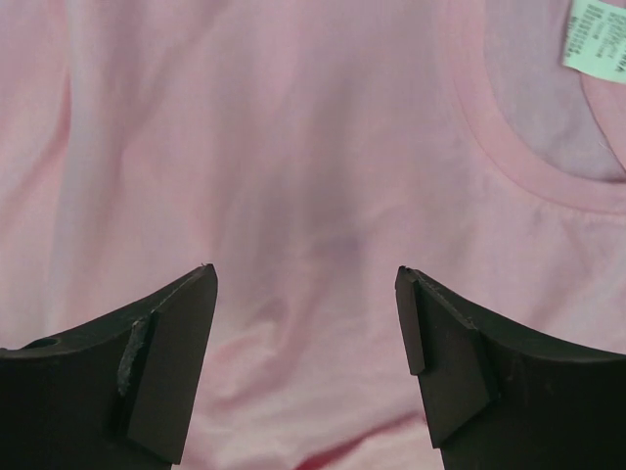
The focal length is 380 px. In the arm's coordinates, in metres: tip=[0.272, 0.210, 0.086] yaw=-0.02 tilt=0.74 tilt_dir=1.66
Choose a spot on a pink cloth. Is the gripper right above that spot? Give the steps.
Pink cloth: pixel (309, 147)
Where the gripper would land: (320, 250)
Gap right in the picture: about -0.006 m
Gap up in the picture: about 0.056 m
Picture right, in the arm's axes = (cos(yaw), sin(yaw)) = (cos(-0.02), sin(-0.02)) = (1.000, -0.020)
Picture up, in the arm's axes = (-sin(yaw), cos(yaw)) = (0.020, 1.000)
Move = gap right * picture right + gap up * picture up = -0.006 * (1.000, -0.020) + 0.056 * (0.020, 1.000) = (-0.005, 0.056) m
Goal = tip + move = (0.272, 0.210) + (-0.005, 0.056) = (0.267, 0.266) m
Length of the move = sqrt((-0.005)^2 + 0.056^2) = 0.056 m
Lined up (within 0.02 m)? 0.056 >= 0.02, so no
